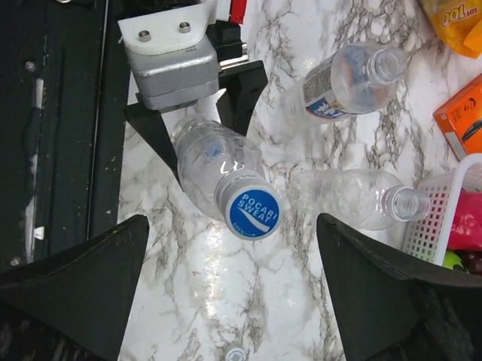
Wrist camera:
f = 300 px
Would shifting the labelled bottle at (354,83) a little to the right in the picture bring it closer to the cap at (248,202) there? no
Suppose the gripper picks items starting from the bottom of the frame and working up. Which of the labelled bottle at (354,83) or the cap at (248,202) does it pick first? the cap
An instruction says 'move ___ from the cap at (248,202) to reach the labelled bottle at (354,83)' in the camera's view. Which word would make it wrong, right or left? left
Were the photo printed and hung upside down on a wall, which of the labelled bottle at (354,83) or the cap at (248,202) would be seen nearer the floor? the labelled bottle
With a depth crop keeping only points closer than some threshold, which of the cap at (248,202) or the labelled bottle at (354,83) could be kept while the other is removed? the cap
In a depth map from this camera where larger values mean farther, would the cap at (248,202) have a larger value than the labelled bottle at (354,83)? no
